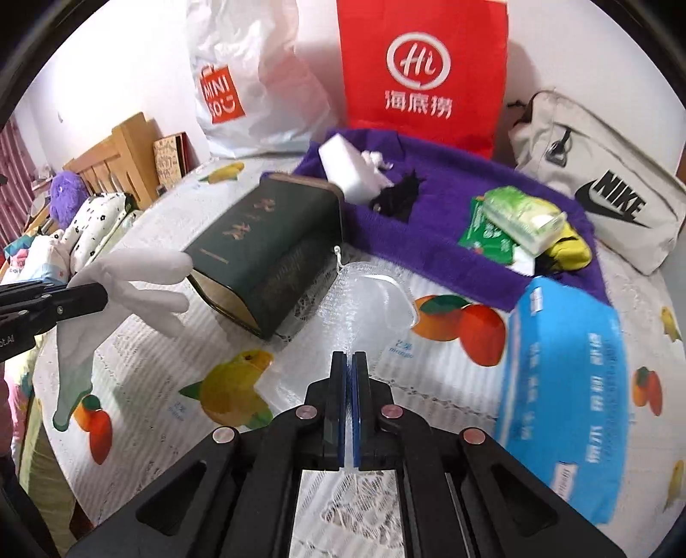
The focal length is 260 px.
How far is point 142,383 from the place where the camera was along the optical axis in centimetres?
16.0

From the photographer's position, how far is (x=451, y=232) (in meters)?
0.242

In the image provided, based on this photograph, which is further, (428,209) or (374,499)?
(428,209)

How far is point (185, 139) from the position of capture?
0.579 metres

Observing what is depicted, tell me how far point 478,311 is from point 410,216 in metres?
0.121

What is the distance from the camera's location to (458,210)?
0.871 feet

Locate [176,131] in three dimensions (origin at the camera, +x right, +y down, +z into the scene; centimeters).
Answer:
(-52.9, -49.4, 57.2)

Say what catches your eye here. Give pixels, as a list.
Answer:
- clear plastic bag (368, 300)

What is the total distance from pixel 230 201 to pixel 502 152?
17.27 inches

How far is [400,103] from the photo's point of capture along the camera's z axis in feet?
0.967

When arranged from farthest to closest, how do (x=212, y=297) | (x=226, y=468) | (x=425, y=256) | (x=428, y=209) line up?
(x=428, y=209) > (x=425, y=256) > (x=212, y=297) > (x=226, y=468)

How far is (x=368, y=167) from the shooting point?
24.8 cm

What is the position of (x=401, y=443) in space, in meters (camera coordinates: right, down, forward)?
(0.015, 0.043, 0.065)

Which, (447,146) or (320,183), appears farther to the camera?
(447,146)

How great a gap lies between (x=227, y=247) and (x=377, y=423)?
0.140 meters

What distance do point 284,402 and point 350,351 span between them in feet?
0.166

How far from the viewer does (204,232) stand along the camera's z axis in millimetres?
172

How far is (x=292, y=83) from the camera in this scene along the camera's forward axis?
0.281m
